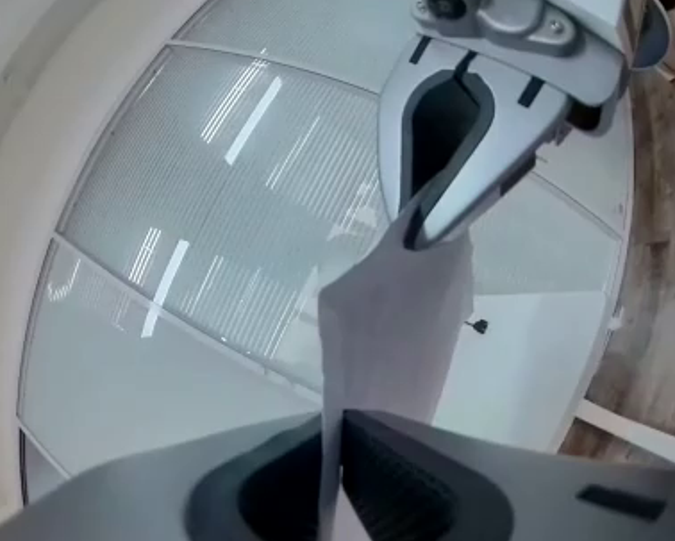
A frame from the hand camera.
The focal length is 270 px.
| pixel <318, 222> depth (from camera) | 87.5 cm |
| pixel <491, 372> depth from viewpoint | 38.2 cm |
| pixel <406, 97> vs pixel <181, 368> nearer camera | Pixel <406, 97> |
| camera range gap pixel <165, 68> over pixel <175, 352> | 13.0 cm |
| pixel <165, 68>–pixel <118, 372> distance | 131.6 cm |
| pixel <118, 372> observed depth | 81.0 cm |
